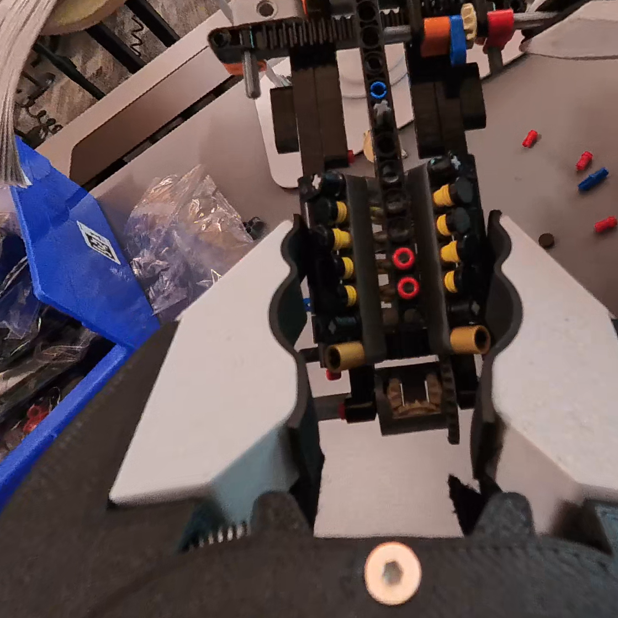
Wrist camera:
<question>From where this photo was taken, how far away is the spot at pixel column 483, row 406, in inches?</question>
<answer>3 inches</answer>
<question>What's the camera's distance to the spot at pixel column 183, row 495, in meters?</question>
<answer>0.07 meters</answer>
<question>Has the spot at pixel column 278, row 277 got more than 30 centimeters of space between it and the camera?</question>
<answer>no</answer>
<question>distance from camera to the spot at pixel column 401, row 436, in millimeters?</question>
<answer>221 millimeters</answer>
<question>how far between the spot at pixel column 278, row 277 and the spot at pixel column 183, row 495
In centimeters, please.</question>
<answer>5 centimeters</answer>
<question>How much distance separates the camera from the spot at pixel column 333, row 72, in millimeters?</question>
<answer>140 millimeters</answer>
